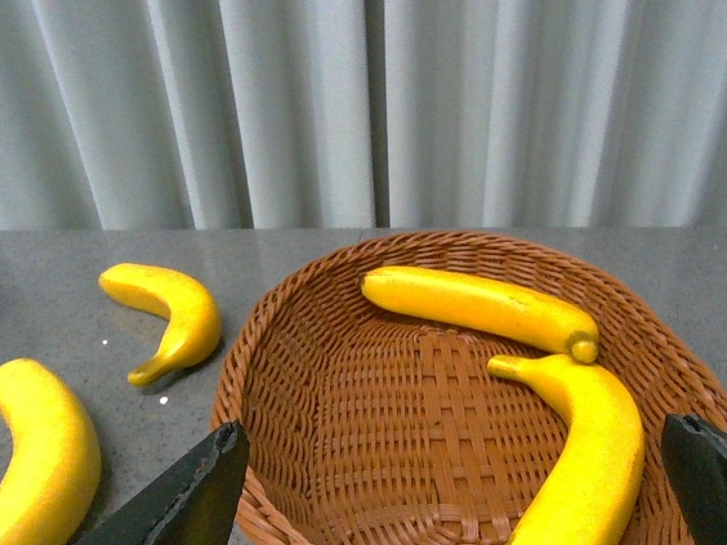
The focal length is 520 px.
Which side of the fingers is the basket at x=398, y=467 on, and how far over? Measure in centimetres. 0.8 left
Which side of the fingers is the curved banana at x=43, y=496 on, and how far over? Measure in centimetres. 17.5 left
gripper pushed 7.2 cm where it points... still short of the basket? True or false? True.
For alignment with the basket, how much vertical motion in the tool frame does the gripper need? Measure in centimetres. 14.5 down
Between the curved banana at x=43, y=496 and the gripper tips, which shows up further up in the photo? The gripper tips.
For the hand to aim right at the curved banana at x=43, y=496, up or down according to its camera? down
